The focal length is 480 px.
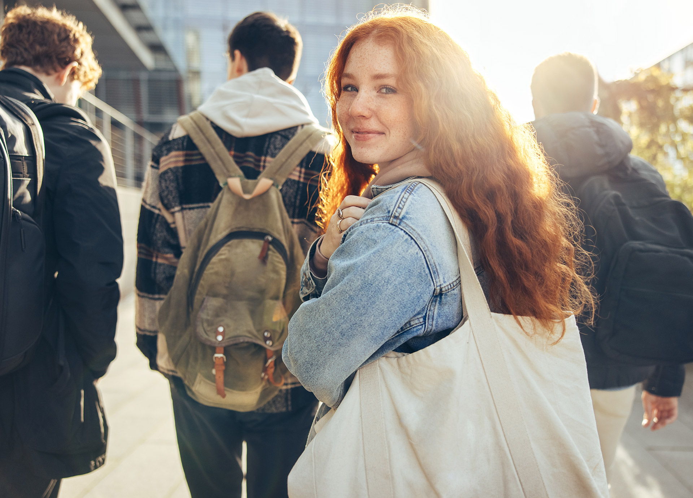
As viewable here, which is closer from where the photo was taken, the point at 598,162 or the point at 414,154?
the point at 414,154

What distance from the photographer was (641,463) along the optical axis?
3.34m

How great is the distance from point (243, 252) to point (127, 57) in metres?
14.2

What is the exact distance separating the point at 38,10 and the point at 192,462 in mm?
2145

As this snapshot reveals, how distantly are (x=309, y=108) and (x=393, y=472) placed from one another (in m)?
1.57

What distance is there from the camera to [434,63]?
4.08 ft

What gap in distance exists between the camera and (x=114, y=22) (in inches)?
433

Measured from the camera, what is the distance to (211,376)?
183cm

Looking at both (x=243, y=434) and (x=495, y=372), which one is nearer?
(x=495, y=372)

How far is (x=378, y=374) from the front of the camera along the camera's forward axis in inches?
43.8

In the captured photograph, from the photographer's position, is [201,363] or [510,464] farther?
[201,363]

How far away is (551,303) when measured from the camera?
1.18 meters

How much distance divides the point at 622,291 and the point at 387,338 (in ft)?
4.32

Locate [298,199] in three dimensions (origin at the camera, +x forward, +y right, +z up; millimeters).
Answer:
(2033, -201, 208)

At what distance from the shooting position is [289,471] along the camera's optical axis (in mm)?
2088

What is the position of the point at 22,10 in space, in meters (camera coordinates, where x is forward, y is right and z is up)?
(2.20, -1.47, 1.09)

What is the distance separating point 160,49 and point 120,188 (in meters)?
8.43

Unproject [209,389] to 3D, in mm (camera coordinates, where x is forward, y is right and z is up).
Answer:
(1820, -515, -528)

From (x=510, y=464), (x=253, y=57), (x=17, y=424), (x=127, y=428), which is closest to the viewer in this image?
(x=510, y=464)

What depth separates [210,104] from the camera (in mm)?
2084

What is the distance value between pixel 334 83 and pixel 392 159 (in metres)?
0.43

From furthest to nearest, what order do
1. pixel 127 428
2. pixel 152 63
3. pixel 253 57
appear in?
pixel 152 63 → pixel 127 428 → pixel 253 57

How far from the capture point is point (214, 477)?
2.07 metres
